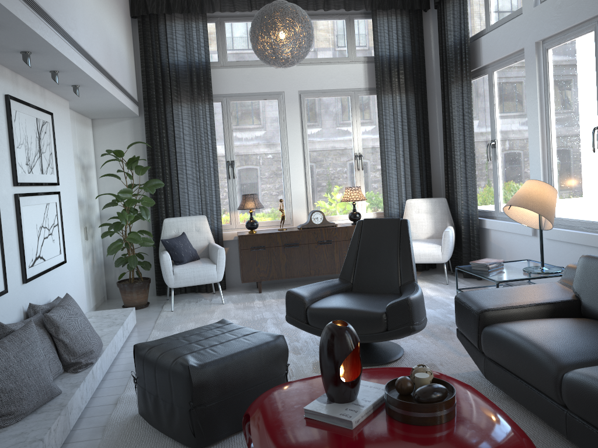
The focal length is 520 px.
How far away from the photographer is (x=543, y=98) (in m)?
4.15

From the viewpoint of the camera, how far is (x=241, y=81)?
5.56 m

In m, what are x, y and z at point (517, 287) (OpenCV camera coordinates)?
(1.24, 0.48, 2.92)

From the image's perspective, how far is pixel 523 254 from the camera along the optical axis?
14.8 ft

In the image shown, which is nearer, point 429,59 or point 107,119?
point 107,119

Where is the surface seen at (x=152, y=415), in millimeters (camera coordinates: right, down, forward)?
(-688, 997, 2432)

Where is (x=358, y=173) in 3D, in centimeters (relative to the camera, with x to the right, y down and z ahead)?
(67, -33, 578)

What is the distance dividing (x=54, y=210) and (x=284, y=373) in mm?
2085

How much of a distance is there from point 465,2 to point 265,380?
4148 mm

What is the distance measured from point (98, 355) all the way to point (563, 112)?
12.1ft

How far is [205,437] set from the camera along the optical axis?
7.29ft

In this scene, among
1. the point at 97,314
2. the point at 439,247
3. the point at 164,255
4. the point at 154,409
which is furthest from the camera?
the point at 439,247

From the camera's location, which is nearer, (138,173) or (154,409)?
(154,409)

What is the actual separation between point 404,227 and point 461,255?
2.29m

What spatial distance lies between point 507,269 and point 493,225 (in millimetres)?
1430

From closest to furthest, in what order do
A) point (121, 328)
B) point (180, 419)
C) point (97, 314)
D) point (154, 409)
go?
point (180, 419), point (154, 409), point (121, 328), point (97, 314)

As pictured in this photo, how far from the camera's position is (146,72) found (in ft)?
17.5

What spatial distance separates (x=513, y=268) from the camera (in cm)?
359

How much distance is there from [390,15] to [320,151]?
1.66 metres

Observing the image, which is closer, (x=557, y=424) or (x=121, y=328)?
(x=557, y=424)

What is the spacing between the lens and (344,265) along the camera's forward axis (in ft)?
11.8

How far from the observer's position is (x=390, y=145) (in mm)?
5686

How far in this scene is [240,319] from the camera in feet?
14.0
